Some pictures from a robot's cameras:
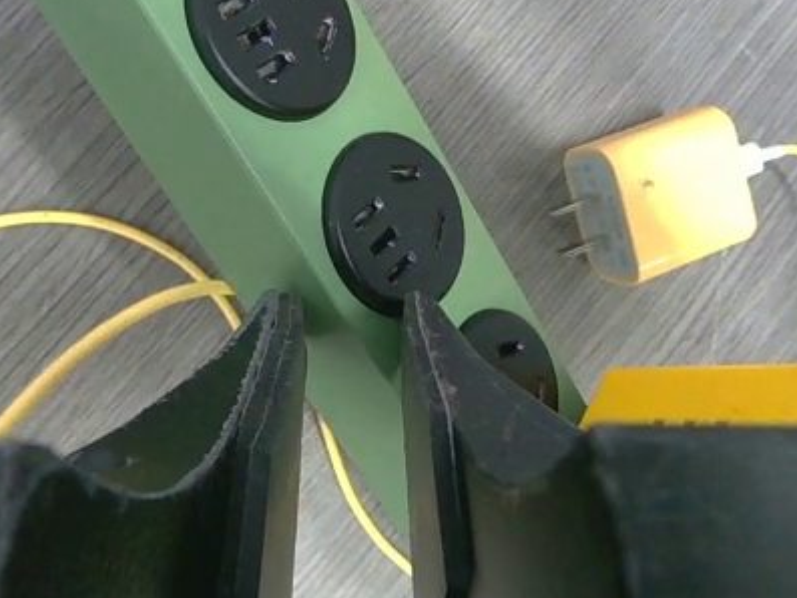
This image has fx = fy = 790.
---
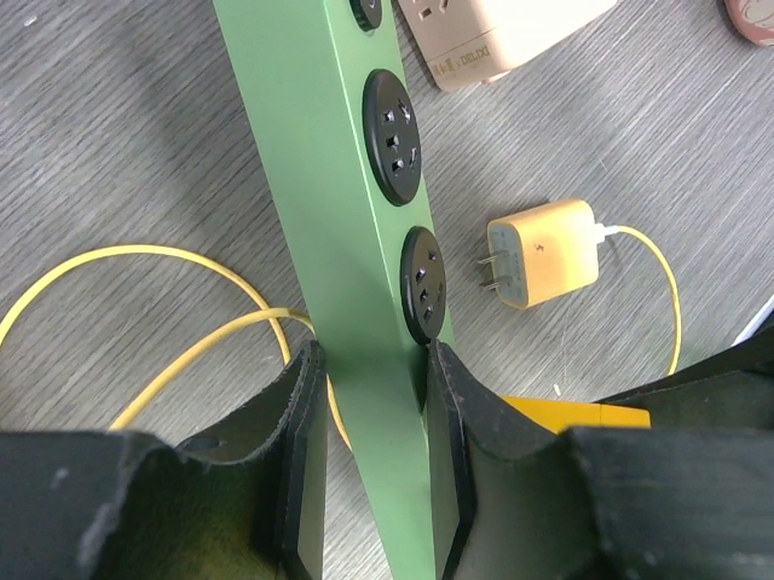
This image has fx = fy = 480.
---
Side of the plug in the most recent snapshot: right.
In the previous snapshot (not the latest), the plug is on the right.
